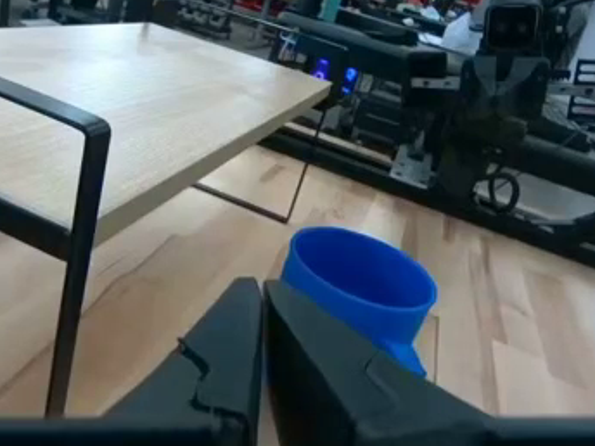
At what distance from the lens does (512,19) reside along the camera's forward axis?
24.39 inches

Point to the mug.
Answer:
(360,284)

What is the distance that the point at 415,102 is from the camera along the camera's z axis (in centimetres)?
74.0

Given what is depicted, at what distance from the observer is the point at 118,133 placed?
0.826 ft

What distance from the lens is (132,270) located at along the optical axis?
417 mm

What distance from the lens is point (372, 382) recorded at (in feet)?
0.224

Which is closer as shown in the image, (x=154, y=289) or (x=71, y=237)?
(x=71, y=237)

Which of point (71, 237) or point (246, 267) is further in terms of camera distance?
point (246, 267)

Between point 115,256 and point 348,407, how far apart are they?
0.392 metres

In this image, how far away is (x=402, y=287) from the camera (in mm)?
359

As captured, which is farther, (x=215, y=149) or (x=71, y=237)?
(x=215, y=149)

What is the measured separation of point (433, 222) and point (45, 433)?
2.338 ft

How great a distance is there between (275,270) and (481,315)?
0.648 feet

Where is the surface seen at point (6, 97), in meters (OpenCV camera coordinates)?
(-0.085, -0.037, 0.151)

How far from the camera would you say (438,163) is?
79.5cm

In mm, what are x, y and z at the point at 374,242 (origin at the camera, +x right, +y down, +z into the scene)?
(47, 12, 370)

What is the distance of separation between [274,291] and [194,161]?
166 mm

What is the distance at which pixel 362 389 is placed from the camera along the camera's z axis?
0.067 m
